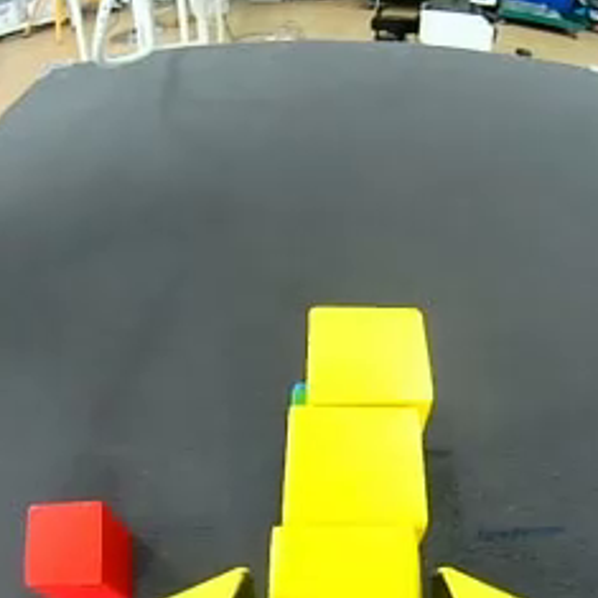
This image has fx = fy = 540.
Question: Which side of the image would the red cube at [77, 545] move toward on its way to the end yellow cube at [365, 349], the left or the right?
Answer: right

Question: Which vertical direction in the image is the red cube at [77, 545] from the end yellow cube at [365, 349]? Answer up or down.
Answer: down

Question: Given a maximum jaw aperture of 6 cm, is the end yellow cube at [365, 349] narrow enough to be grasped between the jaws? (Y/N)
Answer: Y

